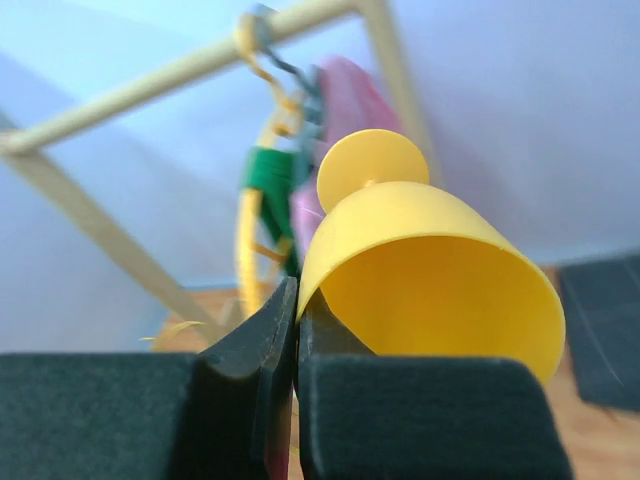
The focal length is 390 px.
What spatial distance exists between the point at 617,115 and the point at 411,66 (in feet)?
0.909

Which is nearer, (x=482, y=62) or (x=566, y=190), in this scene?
(x=482, y=62)

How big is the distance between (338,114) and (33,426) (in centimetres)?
39.1

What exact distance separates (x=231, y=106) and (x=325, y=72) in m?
0.305

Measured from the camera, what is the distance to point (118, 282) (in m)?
1.022

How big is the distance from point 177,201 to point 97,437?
0.914m

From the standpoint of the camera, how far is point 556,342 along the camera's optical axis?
11.7cm

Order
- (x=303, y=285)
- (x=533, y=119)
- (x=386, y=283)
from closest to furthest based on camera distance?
(x=303, y=285) → (x=386, y=283) → (x=533, y=119)

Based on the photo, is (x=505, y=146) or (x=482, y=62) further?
(x=505, y=146)

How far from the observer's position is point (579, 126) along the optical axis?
0.528m

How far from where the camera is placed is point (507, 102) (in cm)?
53.3

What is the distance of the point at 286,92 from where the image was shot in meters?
0.394

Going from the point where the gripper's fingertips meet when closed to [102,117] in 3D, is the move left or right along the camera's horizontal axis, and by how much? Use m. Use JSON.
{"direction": "left", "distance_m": 0.249}

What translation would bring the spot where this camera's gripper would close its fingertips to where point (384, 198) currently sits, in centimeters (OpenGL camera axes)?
(3.0, 3.3, 1.2)

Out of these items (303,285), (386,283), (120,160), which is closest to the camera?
(303,285)

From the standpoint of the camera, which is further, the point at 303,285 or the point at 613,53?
the point at 613,53

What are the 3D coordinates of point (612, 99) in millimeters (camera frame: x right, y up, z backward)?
(380, 177, -495)

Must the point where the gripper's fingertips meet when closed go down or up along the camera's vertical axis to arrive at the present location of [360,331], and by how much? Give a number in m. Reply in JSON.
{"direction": "down", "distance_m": 0.022}

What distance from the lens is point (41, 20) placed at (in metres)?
0.624

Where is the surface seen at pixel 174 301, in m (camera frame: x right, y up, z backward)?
(-0.268, -0.120, -0.729)

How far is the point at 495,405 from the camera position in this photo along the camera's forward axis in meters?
0.031

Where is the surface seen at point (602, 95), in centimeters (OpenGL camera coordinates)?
(36.6, 18.2, -49.4)

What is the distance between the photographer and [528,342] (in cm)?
13.0

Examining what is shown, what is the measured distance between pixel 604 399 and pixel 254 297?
497 millimetres

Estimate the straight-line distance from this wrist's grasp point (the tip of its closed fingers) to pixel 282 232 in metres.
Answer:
0.192

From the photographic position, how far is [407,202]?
0.416 ft

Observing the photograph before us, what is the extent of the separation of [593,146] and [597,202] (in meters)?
0.105
